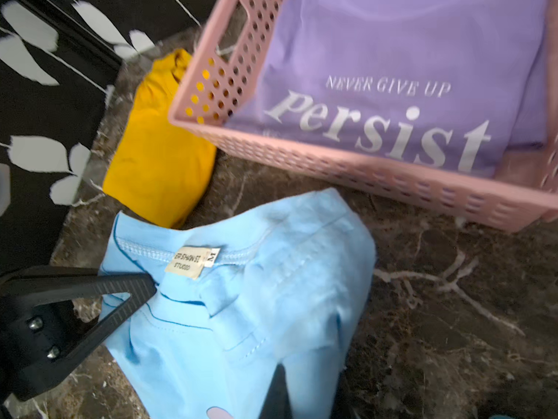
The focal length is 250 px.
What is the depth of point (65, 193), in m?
0.55
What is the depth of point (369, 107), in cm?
22.3
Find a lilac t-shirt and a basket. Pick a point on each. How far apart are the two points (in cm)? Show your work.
Lilac t-shirt: pixel (394, 76), depth ≈ 22.2 cm
Basket: pixel (519, 198), depth ≈ 11.0 cm
Difference across the image ≈ 11.2 cm
Depth difference = 22.2 - 11.0 = 11.2 cm
Total distance = √(difference across the image² + depth difference²) = √(11.2² + 11.2²) = 15.8 cm
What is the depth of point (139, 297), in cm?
17.7
